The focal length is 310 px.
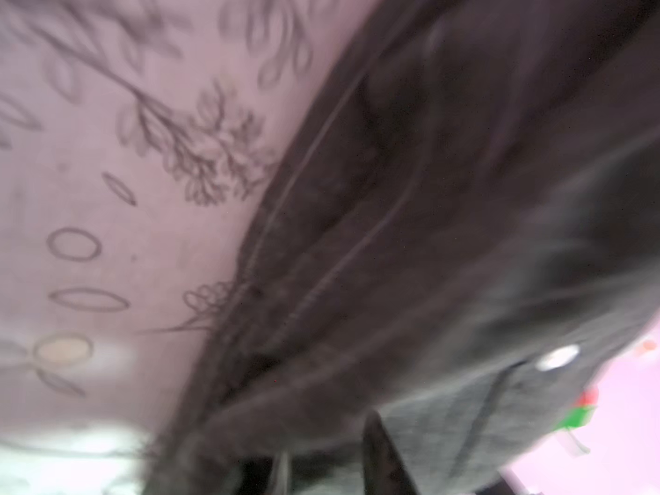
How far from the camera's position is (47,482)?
0.256ft

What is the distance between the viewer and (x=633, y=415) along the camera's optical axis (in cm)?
57.5

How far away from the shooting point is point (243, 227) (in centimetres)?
6.4

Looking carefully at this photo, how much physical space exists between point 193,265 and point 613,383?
0.815 meters

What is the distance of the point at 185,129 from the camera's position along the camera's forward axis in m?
0.049

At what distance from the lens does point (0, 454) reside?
0.217 ft

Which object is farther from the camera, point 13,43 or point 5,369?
point 5,369

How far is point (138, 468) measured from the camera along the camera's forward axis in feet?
0.305

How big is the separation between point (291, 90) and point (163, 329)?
0.053m

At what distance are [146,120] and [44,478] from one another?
0.088 m

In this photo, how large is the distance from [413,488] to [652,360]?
775 mm

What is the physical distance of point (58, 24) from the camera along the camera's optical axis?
37mm

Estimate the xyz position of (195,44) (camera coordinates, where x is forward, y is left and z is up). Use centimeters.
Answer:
(4.4, 1.9, 2.7)

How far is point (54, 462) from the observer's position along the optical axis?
0.246 ft

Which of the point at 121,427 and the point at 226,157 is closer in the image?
the point at 226,157

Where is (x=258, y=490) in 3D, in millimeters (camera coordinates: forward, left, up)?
(64, 15, -46)

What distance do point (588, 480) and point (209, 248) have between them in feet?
2.770

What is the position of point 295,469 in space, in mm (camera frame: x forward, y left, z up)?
(90, 10, -60)

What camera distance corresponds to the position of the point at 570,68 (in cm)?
5.1

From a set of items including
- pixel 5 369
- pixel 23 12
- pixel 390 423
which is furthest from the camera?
pixel 390 423

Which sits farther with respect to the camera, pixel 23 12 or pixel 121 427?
pixel 121 427

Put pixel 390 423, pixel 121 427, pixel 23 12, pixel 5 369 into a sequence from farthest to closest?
pixel 390 423 → pixel 121 427 → pixel 5 369 → pixel 23 12
